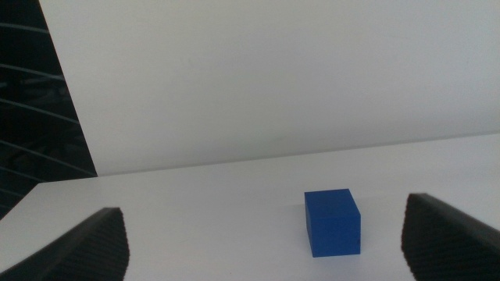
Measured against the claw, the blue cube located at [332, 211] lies right.
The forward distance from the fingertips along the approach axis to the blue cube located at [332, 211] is 21 centimeters.
